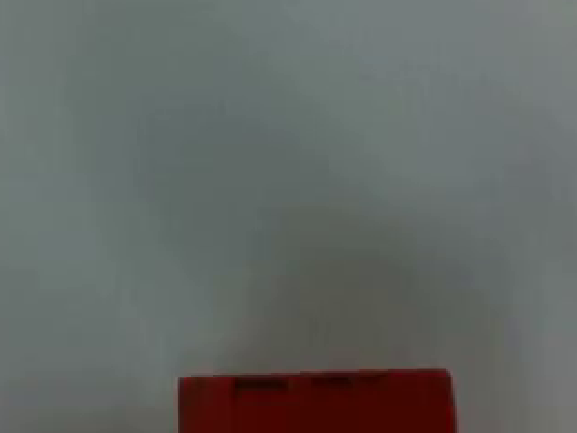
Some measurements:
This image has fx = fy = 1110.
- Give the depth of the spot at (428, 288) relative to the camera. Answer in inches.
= 10.1
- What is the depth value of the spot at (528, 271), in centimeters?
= 25.7
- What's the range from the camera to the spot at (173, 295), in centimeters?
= 25.6
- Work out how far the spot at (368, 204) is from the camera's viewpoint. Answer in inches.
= 10.3
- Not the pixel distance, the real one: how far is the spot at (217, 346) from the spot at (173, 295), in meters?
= 0.016
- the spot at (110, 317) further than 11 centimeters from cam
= yes
